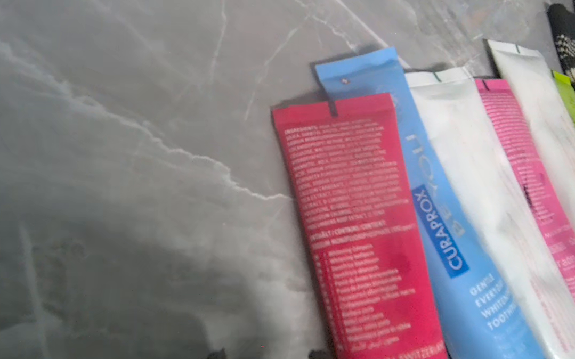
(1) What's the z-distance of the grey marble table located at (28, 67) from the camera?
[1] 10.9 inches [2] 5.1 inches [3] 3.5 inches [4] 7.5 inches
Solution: 3
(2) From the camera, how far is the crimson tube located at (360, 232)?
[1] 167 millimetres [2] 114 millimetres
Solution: 2
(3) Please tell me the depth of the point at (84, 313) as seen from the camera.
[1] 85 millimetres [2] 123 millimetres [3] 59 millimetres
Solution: 1
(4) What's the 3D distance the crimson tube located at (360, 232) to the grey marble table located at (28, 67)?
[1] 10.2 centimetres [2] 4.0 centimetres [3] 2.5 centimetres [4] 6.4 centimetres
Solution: 1
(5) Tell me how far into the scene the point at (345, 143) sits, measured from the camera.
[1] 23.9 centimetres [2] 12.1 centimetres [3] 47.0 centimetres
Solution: 2
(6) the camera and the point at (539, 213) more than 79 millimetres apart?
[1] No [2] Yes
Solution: 2
